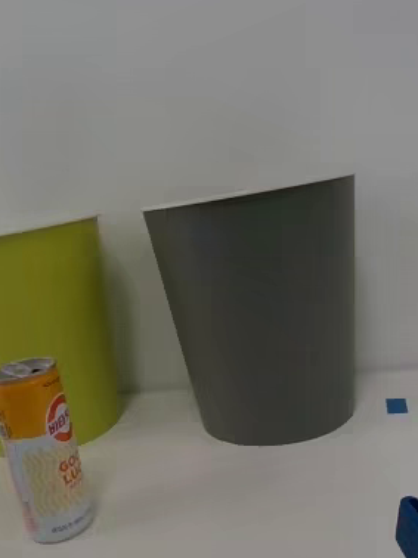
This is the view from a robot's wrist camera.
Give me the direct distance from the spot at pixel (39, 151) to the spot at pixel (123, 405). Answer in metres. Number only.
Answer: 0.319
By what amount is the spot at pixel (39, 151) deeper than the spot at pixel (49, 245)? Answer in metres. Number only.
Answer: 0.152
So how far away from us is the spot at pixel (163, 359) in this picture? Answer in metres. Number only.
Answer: 0.732
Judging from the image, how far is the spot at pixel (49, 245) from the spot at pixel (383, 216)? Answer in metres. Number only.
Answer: 0.356
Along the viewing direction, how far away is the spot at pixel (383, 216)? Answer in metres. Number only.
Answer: 0.649
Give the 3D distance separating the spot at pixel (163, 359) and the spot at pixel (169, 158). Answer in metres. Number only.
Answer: 0.245
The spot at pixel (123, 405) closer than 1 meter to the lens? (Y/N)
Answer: Y.
